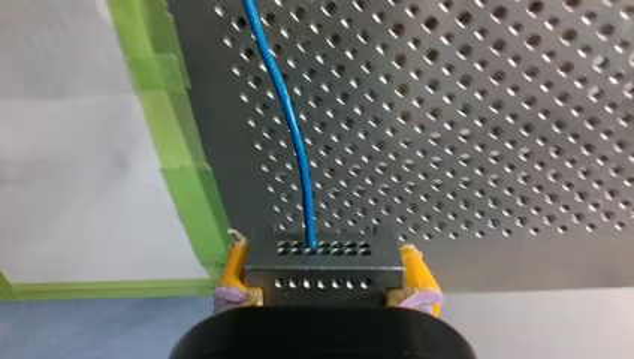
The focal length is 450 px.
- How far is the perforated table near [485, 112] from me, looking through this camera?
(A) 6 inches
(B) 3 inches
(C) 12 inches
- C
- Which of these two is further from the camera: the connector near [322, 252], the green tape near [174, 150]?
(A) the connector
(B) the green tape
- B
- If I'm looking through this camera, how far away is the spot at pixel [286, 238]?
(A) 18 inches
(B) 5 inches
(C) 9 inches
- B
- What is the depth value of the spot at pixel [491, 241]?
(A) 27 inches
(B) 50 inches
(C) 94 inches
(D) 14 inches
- D
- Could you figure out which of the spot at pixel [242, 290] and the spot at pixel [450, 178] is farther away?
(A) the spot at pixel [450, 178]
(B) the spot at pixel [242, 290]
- A
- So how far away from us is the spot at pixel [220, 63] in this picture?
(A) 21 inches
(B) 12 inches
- B
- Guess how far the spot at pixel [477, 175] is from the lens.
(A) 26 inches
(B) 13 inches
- B
